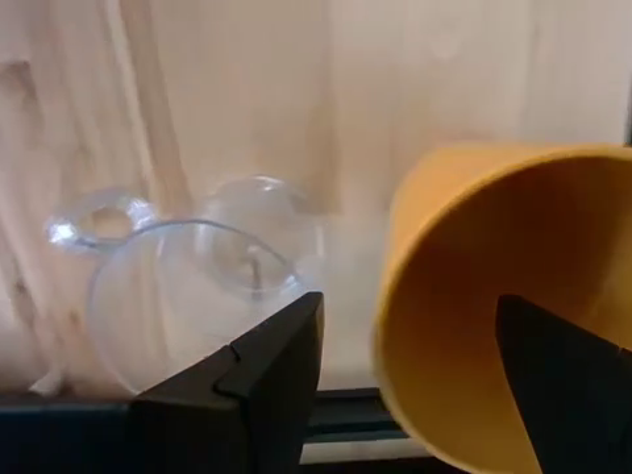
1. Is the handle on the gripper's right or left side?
left
